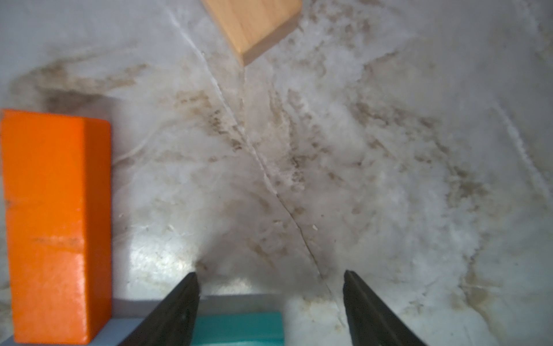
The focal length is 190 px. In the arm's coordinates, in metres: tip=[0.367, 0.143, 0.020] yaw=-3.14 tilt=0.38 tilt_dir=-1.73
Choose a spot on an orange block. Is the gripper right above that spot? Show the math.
Orange block: at (56, 149)
Going straight down, the gripper lands at: (273, 276)
Error right in the image ≈ -0.081 m
Error up in the image ≈ 0.059 m
Image right, in the arm's axes = (cos(yaw), sin(yaw)) = (cos(-3.14), sin(-3.14)) = (-1.000, -0.002)
Image up, in the arm's axes = (-sin(yaw), cos(yaw)) = (0.002, -1.000)
Move = error right * image right + error up * image up = -0.081 * (-1.000, -0.002) + 0.059 * (0.002, -1.000) = (0.081, -0.059) m
New position = tip + move = (0.367, 0.143) + (0.081, -0.059) = (0.448, 0.084) m
Length of the move = sqrt(0.081^2 + (-0.059)^2) = 0.100 m
Lined up (within 0.02 m)? 0.100 >= 0.02, so no
